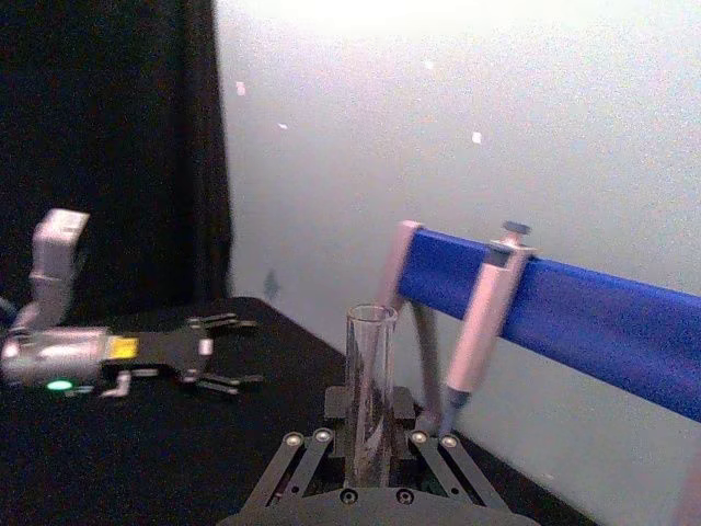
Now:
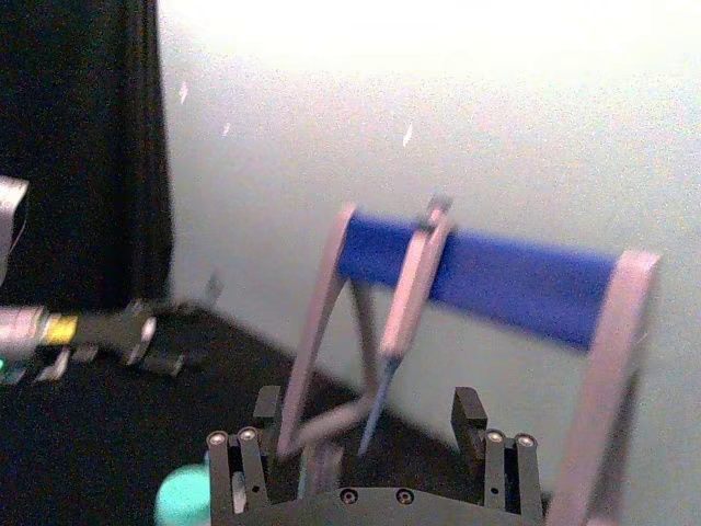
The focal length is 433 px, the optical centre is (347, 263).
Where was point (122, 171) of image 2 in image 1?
[184, 170]
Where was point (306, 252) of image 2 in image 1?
[364, 258]
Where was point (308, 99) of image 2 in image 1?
[367, 97]
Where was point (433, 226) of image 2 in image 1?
[507, 253]
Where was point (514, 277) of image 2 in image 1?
[604, 319]
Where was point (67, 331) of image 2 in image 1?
[129, 351]
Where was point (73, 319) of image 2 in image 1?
[135, 339]
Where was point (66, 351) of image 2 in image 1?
[127, 374]
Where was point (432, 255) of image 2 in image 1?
[505, 287]
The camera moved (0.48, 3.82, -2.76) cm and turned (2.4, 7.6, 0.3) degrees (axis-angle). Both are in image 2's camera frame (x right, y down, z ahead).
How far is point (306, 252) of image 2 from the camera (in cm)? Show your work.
Match in image 1: (364, 258)
Lens distortion: small
With the camera's turn undone = (364, 258) rotated by (-2.4, -7.6, -0.3) degrees = (306, 276)
Disparity in y = 276 - 252 = 24 px
Pixels from centre = 276 - 263 = 13 px
Depth = (focal length * move down - pixels from centre * move ahead) / disparity = (433 * 3.82 - 13 * (-2.76)) / 24 = (1654.06 - (-35.88)) / 24 = 1689.94 / 24 = 70.4 cm
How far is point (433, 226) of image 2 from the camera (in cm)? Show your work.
Match in image 1: (507, 253)
Lens distortion: small
With the camera's turn undone = (507, 253) rotated by (-2.4, -7.6, -0.3) degrees = (444, 271)
Disparity in y = 271 - 226 = 45 px
Pixels from centre = 271 - 263 = 8 px
Depth = (focal length * move down - pixels from centre * move ahead) / disparity = (433 * 3.82 - 8 * (-2.76)) / 45 = (1654.06 - (-22.08)) / 45 = 1676.14 / 45 = 37.2 cm
